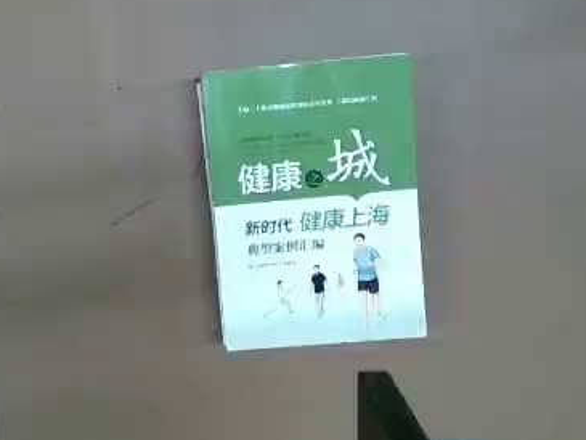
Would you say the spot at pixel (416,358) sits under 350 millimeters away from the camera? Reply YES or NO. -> NO
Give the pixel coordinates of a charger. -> I'd need a view that shows the charger, and this one doesn't.
